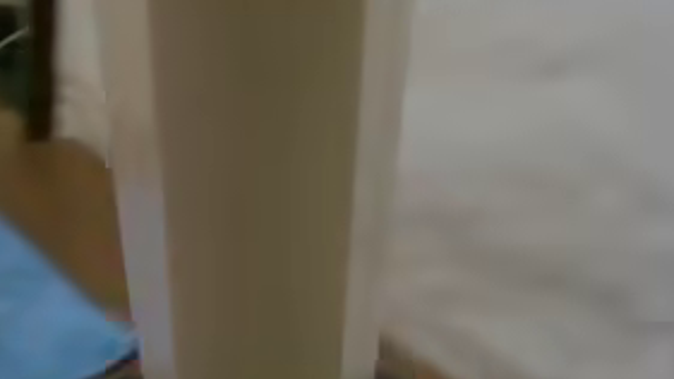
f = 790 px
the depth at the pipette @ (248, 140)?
5.6 centimeters
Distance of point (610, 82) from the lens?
51.5 centimeters
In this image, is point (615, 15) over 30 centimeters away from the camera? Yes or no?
Yes
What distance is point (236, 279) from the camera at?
6.2 centimeters
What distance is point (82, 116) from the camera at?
100.4 centimeters
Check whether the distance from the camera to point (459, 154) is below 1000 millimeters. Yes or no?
Yes
